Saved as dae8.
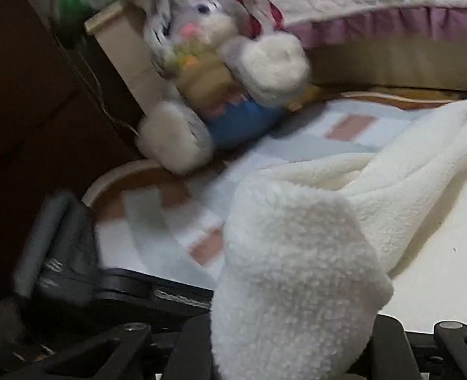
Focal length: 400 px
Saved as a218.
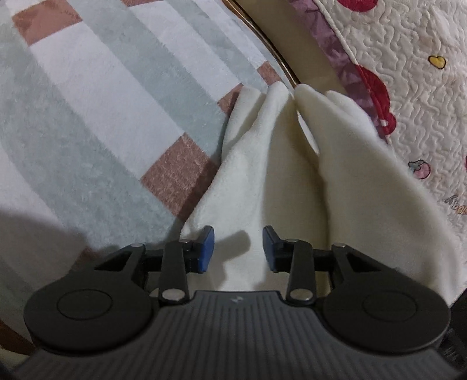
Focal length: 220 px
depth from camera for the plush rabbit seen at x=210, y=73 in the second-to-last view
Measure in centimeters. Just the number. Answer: 63.7
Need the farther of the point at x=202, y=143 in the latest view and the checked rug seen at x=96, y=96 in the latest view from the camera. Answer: point at x=202, y=143 in the latest view
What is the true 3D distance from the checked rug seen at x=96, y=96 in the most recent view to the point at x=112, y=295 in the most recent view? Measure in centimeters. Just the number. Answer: 16.2
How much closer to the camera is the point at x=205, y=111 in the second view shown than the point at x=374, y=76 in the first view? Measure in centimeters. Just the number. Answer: 39.7
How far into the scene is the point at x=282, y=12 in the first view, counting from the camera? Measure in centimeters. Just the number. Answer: 61.6
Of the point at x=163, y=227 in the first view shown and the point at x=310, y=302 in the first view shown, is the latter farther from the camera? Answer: no
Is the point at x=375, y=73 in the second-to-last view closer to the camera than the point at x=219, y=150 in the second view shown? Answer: no
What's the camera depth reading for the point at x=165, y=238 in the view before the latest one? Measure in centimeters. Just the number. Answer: 61.3
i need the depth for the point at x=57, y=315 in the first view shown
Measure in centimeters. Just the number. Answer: 19.9
